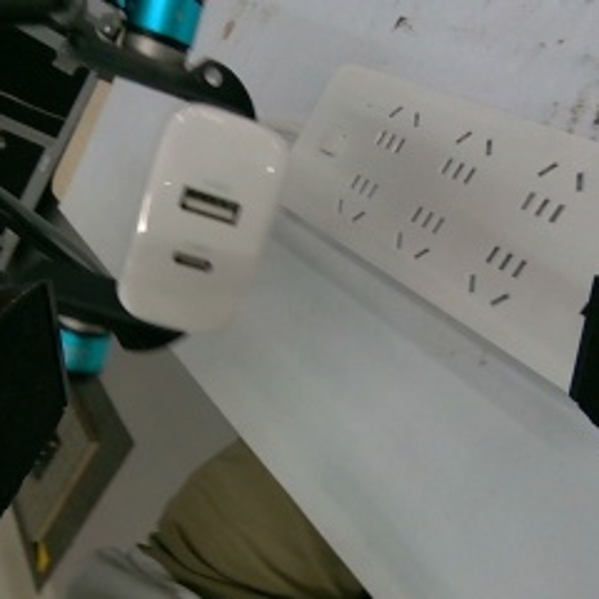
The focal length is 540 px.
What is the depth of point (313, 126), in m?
0.299
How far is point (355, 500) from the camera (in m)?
0.271
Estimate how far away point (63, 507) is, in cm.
162.4
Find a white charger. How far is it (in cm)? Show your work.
Location: (215, 180)
Opposite edges: (171, 326), (236, 116)
Size in the image = sqrt((236 - 171)^2 + (326 - 116)^2) = 220 px
Real size ≈ 4.6 cm
Distance = focal length * real size / size in the image = 540 * 4.6 / 220 = 11.3 cm
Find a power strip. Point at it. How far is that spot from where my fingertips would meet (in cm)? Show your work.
Where the fingertips would meet: pixel (306, 340), depth ≈ 11.2 cm
Power strip: pixel (495, 208), depth ≈ 22.5 cm
Ahead = object depth - fingertip depth = 22.5 - 11.2 = 11.3 cm
Right of the fingertips ≈ 8.8 cm
Down from the fingertips ≈ -4.7 cm
Distance = sqrt(ahead^2 + right^2 + down^2) = sqrt(11.3^2 + 8.8^2 + (-4.7)^2) = 15.1 cm
